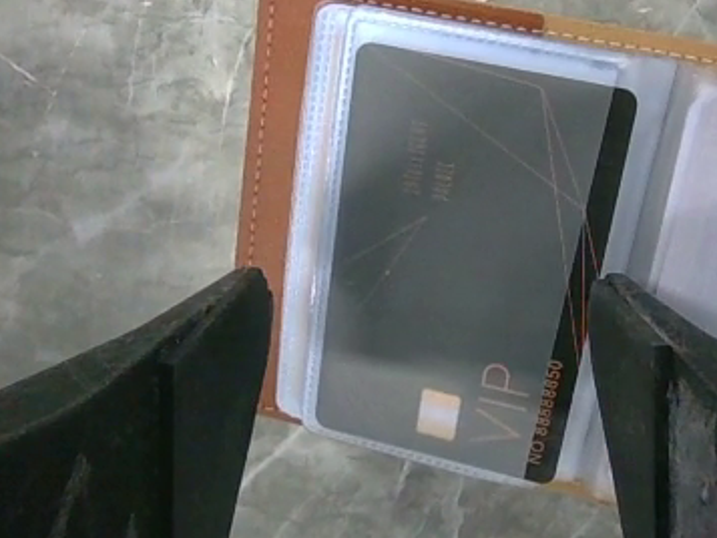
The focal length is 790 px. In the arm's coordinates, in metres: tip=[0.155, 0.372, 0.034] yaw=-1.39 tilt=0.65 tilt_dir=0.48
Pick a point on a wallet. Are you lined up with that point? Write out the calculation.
Wallet: at (458, 159)
Spot straight below the gripper: (455, 264)
Gap right in the picture ≈ 0.001 m
Gap up in the picture ≈ 0.022 m
Picture right, in the arm's axes = (cos(yaw), sin(yaw)) = (cos(-1.39), sin(-1.39)) = (0.180, -0.984)
Picture up, in the arm's axes = (-sin(yaw), cos(yaw)) = (0.984, 0.180)
Move = gap right × picture right + gap up × picture up = 0.001 × (0.180, -0.984) + 0.022 × (0.984, 0.180) = (0.022, 0.003) m
Target = tip + move = (0.155, 0.372) + (0.022, 0.003) = (0.177, 0.375) m
Distance to move = √(0.022² + 0.003²) = 0.022 m
Lined up (within 0.02 m)? 0.022 ≥ 0.02, so no
